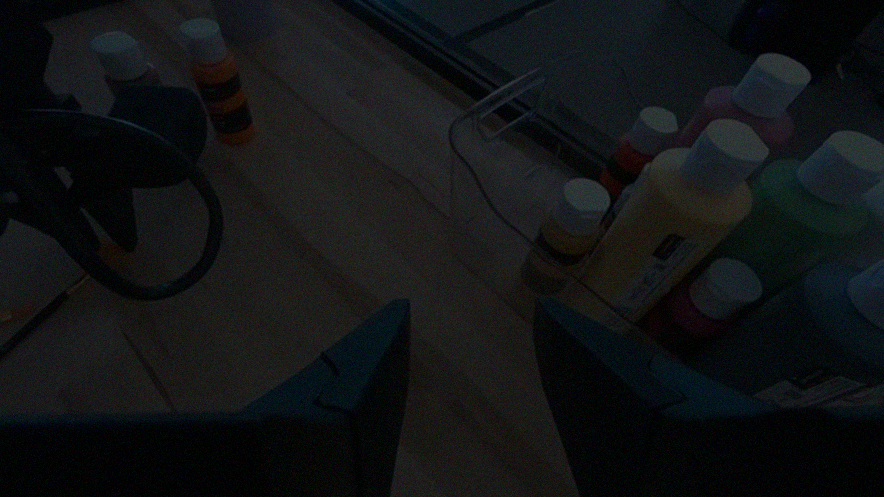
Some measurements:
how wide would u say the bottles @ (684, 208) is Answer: 50 mm
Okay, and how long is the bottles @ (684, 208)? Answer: 115 mm
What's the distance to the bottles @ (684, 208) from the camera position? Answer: 207 mm
